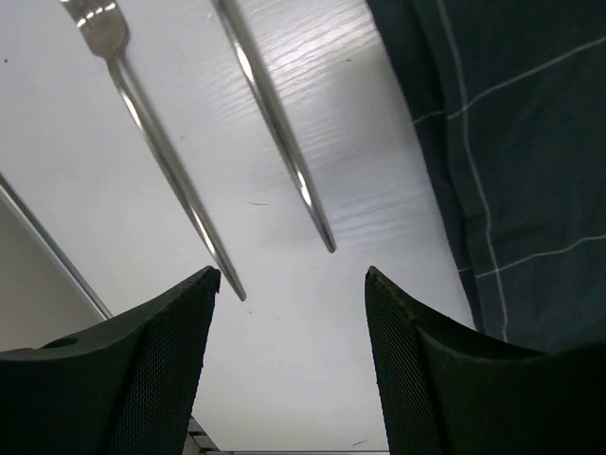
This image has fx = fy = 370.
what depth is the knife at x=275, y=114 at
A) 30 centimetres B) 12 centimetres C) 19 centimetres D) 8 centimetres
C)
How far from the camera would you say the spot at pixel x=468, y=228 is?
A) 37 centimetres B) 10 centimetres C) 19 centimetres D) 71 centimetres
C)
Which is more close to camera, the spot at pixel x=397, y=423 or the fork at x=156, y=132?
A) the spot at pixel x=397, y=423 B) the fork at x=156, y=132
A)
